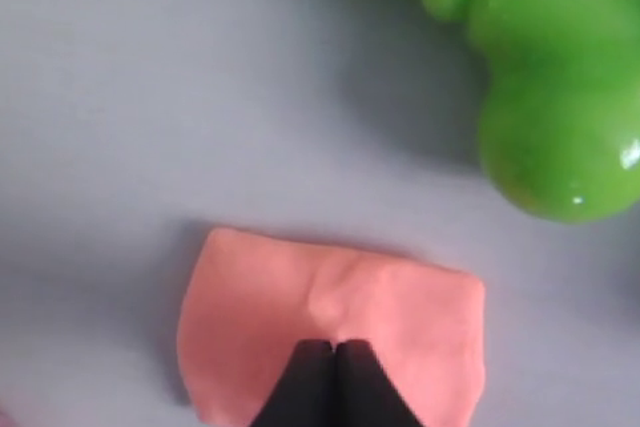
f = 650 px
Question: Which vertical way does the arm shift, in its camera's picture, to aim straight at the green toy near (544, 48)?
Answer: up

Question: Check whether the green toy near (544, 48) lies right of the TCP. Reply YES or NO.
Answer: YES

